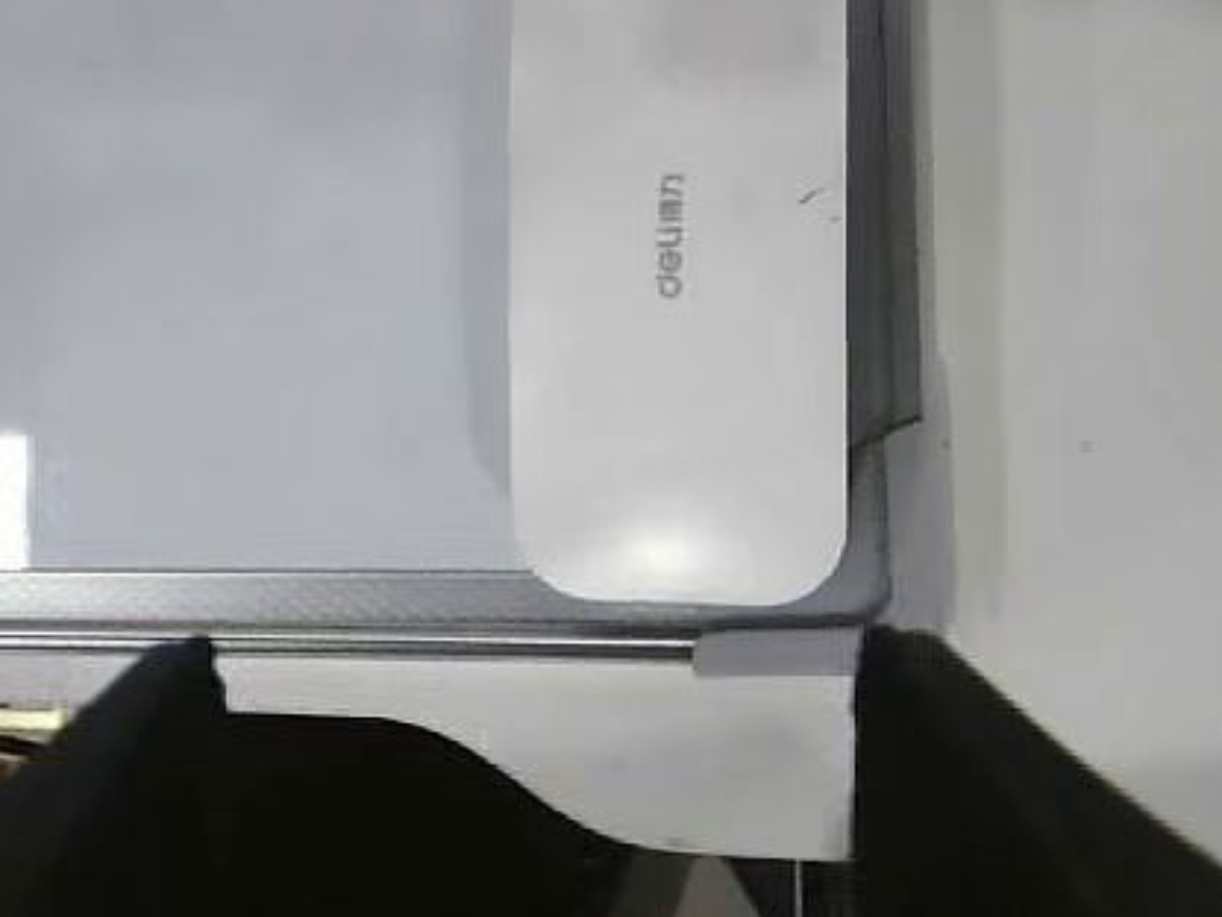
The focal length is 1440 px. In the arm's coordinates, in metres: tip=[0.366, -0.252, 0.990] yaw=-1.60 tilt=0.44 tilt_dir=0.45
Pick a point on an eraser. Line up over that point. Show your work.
Eraser: at (680, 251)
Spot straight below the gripper: (681, 541)
Error right in the picture: about 0.000 m
Error up in the picture: about 0.052 m
Picture right, in the arm's axes = (cos(yaw), sin(yaw)) = (cos(-1.60), sin(-1.60)) = (-0.029, -1.000)
Picture up, in the arm's axes = (-sin(yaw), cos(yaw)) = (1.000, -0.029)
Move = error right * picture right + error up * picture up = 0.000 * (-0.029, -1.000) + 0.052 * (1.000, -0.029) = (0.052, -0.002) m
Goal = tip + move = (0.366, -0.252) + (0.052, -0.002) = (0.418, -0.254) m
Distance to move = sqrt(0.052^2 + (-0.002)^2) = 0.052 m
Lined up before moving (within 0.02 m)? 0.052 >= 0.02, so no
